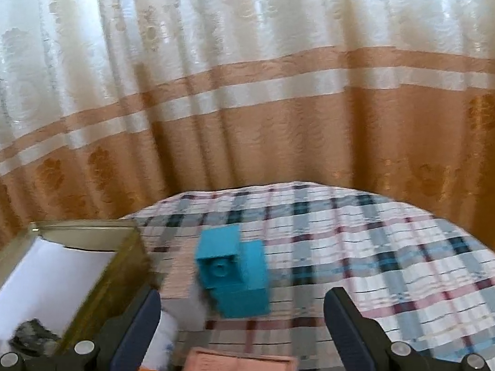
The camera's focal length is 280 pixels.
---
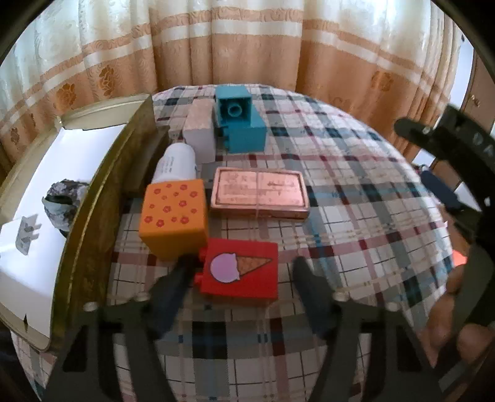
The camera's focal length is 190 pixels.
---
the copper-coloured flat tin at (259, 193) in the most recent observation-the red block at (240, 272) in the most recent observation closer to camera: the red block
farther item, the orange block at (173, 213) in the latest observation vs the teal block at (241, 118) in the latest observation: the teal block
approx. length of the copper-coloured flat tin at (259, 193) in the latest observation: 7.3 cm
